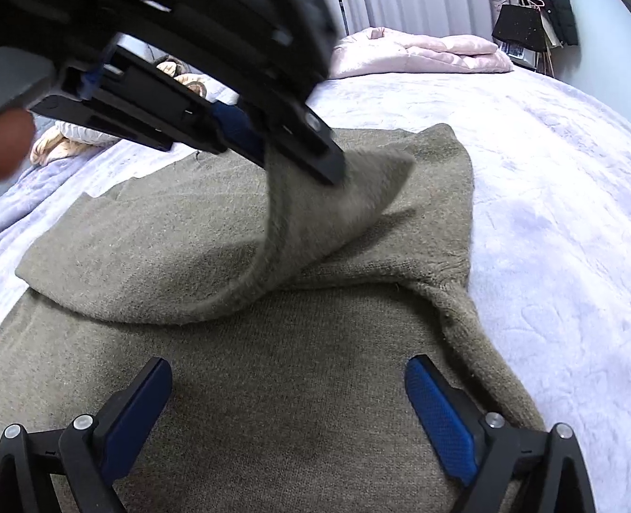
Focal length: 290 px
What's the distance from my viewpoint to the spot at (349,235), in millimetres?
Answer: ~127 mm.
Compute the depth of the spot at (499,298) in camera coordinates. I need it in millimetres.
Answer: ~110 mm.
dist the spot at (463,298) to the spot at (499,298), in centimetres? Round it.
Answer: ~2 cm.
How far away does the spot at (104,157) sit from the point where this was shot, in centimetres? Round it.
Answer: ~57 cm.
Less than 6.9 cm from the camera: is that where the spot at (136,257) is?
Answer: No.
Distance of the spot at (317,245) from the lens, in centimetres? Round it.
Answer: ~11 cm.
